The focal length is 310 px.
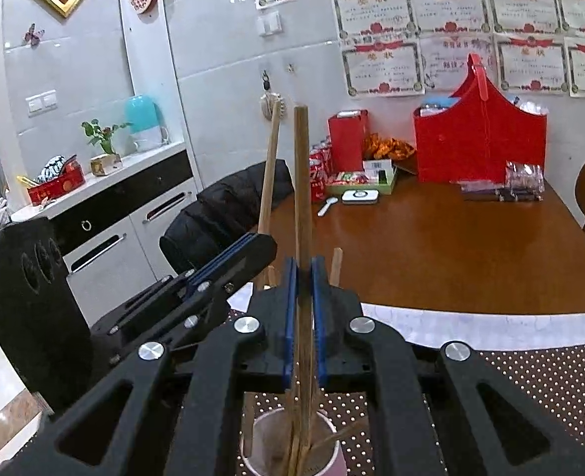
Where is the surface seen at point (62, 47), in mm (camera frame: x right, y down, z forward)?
(-1087, -811, 909)

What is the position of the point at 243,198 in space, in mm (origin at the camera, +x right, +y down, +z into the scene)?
(-140, -111, 864)

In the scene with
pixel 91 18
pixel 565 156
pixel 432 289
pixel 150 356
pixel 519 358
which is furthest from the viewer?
pixel 91 18

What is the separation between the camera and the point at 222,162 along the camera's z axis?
1365 mm

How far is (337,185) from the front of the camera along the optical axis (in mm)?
871

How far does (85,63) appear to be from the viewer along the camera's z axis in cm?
104.9

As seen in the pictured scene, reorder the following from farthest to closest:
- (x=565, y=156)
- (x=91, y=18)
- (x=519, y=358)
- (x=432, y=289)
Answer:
(x=91, y=18) > (x=565, y=156) > (x=432, y=289) > (x=519, y=358)

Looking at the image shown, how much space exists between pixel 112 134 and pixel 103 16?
671mm

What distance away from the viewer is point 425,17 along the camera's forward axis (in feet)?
2.360

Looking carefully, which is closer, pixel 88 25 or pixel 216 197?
pixel 216 197

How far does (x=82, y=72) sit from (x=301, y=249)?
155.9cm

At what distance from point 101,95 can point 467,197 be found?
158.3 centimetres

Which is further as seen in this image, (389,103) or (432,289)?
(389,103)

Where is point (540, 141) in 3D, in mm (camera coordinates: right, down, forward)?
(693, -236, 618)

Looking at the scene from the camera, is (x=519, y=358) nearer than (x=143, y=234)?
Yes

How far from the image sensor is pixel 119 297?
1.121 meters

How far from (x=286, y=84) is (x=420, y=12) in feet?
1.841

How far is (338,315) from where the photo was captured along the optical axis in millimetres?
91

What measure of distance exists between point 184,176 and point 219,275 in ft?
4.454

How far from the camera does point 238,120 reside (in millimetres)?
1217

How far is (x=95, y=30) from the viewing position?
1.033 meters

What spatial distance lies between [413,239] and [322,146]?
18.83 inches

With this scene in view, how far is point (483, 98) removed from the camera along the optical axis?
61.7cm
